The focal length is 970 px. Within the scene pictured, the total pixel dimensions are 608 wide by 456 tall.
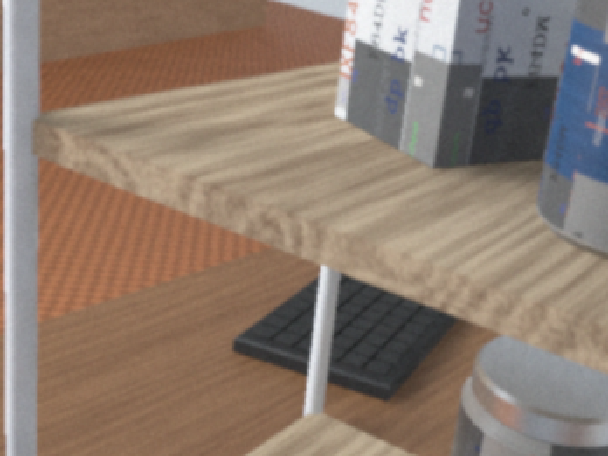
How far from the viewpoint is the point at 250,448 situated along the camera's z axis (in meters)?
0.64

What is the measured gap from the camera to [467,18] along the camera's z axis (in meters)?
0.37

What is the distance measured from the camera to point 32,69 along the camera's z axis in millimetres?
384

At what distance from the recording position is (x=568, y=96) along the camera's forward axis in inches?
12.40

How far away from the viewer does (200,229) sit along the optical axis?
2.77 m
